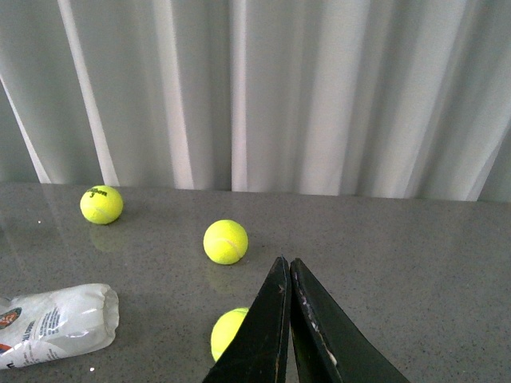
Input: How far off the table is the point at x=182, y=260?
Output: 0.000 m.
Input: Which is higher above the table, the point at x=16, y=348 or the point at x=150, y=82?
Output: The point at x=150, y=82.
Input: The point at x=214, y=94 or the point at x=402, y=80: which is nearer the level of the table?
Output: The point at x=214, y=94.
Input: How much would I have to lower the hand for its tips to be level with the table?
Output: 0.277 m.
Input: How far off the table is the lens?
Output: 0.346 m.
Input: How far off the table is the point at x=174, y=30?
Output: 0.320 m.
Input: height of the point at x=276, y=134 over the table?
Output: 0.131 m.
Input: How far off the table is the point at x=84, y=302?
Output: 0.062 m.
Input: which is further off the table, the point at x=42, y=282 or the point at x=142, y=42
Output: The point at x=142, y=42.
